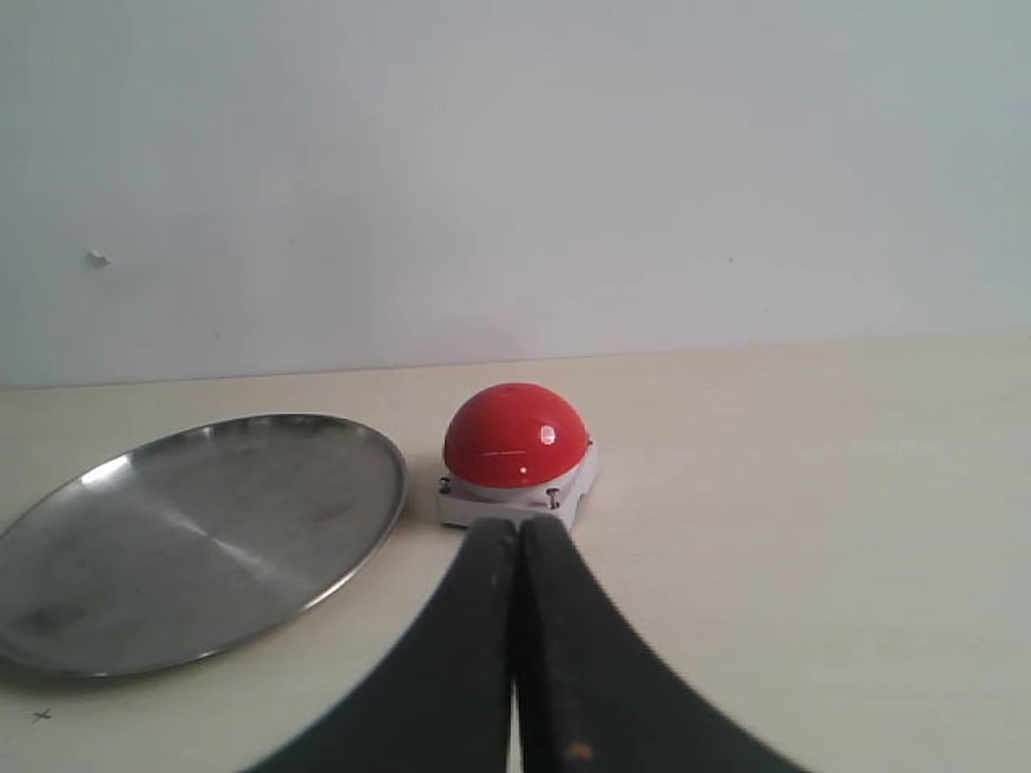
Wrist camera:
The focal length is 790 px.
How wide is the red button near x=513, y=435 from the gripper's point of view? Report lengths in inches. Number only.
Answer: 3.4
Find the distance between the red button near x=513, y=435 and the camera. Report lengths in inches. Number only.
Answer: 18.3
